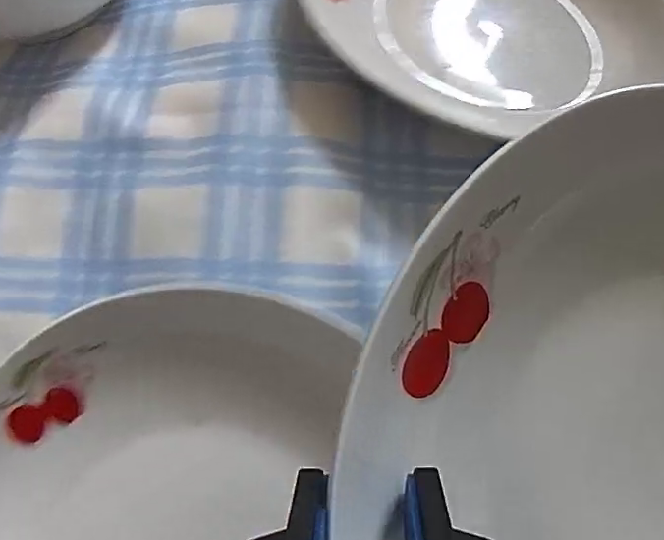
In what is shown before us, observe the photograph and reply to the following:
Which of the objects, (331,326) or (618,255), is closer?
(618,255)

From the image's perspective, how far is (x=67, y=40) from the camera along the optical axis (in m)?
0.259

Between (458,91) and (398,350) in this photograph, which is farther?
(458,91)

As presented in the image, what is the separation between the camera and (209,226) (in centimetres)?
21.9

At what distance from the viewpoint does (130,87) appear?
24.3cm

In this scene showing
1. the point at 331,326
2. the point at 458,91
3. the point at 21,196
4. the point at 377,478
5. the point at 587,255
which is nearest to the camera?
the point at 377,478

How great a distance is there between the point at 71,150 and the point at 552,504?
0.702 ft

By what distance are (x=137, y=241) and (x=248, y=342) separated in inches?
2.54

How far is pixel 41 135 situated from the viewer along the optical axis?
23.0 centimetres

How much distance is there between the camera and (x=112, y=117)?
235mm

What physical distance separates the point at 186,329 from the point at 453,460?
0.312 ft

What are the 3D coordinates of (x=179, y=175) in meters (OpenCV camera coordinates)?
(-0.058, -0.037, 0.225)

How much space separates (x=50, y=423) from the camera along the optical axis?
18.4cm

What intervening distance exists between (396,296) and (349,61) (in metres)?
0.141

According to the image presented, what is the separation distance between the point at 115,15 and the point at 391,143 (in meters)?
0.152

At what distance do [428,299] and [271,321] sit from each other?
0.246ft

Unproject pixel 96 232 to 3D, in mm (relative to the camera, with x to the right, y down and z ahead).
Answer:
(-89, -16, 219)

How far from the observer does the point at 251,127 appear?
0.761 ft

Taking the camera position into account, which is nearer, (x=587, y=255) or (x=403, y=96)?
(x=587, y=255)

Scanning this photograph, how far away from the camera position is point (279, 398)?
0.192 meters

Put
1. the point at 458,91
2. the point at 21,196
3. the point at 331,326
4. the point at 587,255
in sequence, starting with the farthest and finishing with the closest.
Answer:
the point at 458,91 > the point at 21,196 > the point at 331,326 > the point at 587,255

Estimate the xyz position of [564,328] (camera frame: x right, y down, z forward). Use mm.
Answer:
(56, 14, 139)

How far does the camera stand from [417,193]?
0.233 metres
